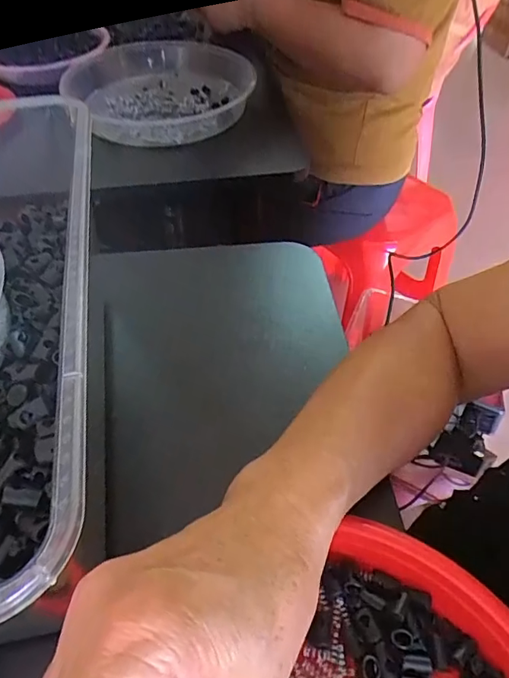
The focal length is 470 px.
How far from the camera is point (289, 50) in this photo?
0.609m

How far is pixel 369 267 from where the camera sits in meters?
0.918

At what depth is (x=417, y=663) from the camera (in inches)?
8.75

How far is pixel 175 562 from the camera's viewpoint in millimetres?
152

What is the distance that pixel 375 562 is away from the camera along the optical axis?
24.8 centimetres

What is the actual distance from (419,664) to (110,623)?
0.167 m

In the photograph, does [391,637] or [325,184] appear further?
[325,184]

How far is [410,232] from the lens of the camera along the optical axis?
3.023ft

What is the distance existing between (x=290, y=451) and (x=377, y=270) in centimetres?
76.2

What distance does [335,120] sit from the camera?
709mm

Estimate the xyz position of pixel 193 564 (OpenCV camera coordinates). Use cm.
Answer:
(-2.0, 7.3, 15.2)

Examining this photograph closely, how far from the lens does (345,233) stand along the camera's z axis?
85.8 centimetres

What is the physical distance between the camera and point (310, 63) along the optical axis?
59.9cm

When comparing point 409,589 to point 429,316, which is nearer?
point 409,589

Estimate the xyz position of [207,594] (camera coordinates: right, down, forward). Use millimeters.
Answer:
(-14, 78, 144)

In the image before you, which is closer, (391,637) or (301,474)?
(301,474)

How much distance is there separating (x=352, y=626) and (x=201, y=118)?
513 mm

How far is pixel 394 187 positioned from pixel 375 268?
162 millimetres

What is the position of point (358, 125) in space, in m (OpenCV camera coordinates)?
(0.154, -0.318, 0.705)

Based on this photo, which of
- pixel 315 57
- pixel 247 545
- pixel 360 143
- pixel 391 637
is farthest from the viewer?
pixel 360 143

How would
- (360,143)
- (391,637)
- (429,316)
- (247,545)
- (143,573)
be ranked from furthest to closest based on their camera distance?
(360,143), (429,316), (391,637), (247,545), (143,573)

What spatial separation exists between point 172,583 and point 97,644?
25mm

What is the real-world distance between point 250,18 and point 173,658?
70.2cm
